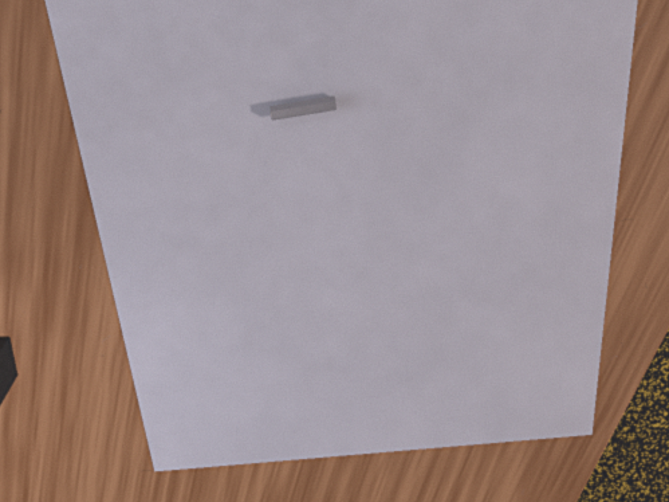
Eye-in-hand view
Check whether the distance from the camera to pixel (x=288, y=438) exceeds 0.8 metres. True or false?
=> false
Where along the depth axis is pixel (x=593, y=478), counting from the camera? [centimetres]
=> 171.1 centimetres
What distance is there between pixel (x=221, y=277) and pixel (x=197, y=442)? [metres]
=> 0.117 metres
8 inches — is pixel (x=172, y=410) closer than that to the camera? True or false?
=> false
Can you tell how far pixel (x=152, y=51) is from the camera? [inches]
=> 13.1 inches
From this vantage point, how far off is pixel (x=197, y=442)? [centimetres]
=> 43.9 centimetres
